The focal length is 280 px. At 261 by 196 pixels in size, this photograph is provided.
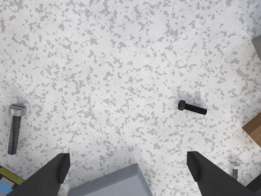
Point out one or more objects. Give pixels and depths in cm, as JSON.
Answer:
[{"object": "bolt", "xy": [235, 169], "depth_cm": 26.3}]

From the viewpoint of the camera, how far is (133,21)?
23.3 centimetres

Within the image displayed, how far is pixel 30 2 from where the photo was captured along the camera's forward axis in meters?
0.228

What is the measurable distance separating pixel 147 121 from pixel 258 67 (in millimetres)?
108

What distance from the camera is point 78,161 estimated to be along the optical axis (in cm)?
26.7

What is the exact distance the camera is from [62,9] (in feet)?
0.754

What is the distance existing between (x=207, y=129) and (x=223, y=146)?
0.023m

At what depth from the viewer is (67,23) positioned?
0.233 m

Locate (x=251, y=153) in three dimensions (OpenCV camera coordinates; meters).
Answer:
(0.115, 0.052, 0.265)

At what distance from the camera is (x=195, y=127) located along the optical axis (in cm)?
25.8

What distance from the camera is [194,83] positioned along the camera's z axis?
247 mm

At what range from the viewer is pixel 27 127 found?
0.257 meters

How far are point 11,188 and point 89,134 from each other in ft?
0.281

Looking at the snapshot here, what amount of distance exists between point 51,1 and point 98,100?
93 mm

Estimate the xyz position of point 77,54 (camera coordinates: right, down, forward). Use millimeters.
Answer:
(-46, -37, 240)
